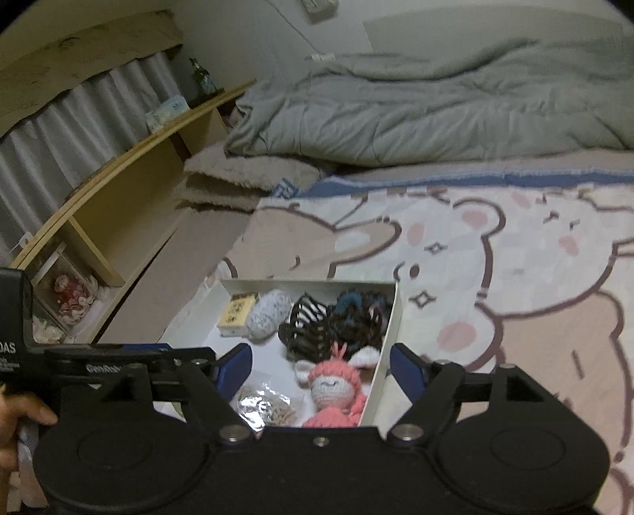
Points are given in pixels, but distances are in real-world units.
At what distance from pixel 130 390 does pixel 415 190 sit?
0.552m

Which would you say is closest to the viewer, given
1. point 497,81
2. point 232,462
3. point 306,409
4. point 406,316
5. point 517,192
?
point 232,462

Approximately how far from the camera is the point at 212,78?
1.149m

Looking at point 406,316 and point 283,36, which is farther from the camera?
point 283,36

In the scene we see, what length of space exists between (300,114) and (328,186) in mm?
235

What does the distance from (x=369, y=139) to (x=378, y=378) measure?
586 mm

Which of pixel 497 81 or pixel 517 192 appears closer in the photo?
pixel 517 192

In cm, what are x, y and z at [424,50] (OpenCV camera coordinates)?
(38.4, -85.1, 83.1)

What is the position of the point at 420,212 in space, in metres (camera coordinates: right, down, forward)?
(0.169, -0.109, 0.488)

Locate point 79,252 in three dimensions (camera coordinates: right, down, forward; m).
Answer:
(-0.684, -0.065, 0.622)

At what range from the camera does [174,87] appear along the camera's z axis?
1.075 metres

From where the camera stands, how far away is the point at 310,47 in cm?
97.0

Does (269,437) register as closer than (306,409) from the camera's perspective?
Yes

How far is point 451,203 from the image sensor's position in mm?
477

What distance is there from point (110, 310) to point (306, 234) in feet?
1.866

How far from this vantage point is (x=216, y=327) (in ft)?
1.575

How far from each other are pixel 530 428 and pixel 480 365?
0.869ft

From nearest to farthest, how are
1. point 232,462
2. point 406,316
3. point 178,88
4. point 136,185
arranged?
point 232,462 < point 406,316 < point 136,185 < point 178,88

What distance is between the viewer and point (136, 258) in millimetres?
764

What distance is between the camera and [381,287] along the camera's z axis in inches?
14.21

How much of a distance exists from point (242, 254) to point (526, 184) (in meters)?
0.581

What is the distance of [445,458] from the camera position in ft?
0.149

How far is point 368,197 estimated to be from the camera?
0.574 m
